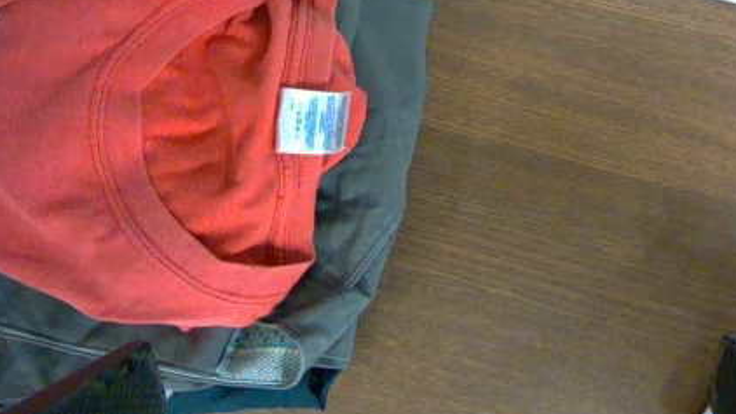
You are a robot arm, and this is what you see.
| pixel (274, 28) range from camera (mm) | 306 |
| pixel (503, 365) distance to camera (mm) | 375 |
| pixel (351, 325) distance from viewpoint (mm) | 332 |
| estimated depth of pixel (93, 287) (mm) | 297 |
